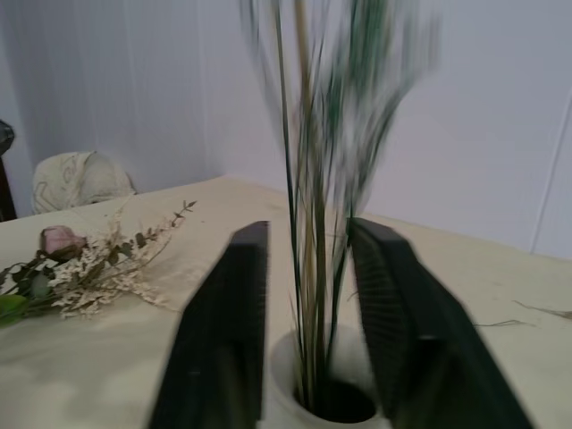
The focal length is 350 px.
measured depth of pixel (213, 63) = 86 cm
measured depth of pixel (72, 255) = 35 cm
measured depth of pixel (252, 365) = 7 cm
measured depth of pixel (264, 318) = 7 cm
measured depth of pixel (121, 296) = 39 cm
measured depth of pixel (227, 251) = 8 cm
